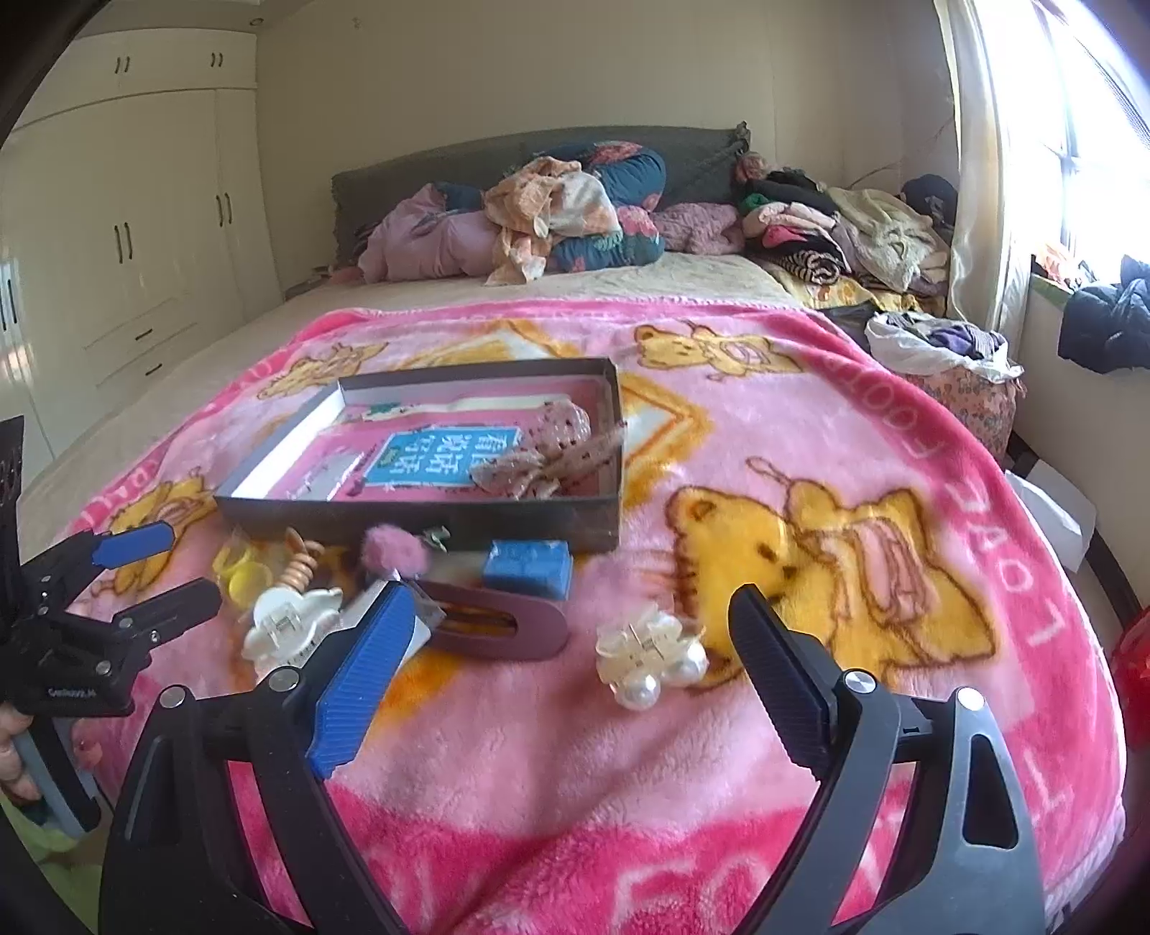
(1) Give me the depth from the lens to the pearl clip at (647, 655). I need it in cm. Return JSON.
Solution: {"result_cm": 17.0}
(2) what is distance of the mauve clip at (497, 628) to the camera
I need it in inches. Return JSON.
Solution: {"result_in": 7.9}
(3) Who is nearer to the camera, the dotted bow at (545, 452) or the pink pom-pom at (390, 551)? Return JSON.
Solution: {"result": "pink pom-pom"}
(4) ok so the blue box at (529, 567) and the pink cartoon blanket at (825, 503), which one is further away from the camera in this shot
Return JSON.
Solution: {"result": "pink cartoon blanket"}
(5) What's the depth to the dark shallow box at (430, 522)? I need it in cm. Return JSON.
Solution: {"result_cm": 24.4}
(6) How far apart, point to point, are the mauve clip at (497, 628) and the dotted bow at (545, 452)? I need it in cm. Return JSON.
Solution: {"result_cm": 13.3}
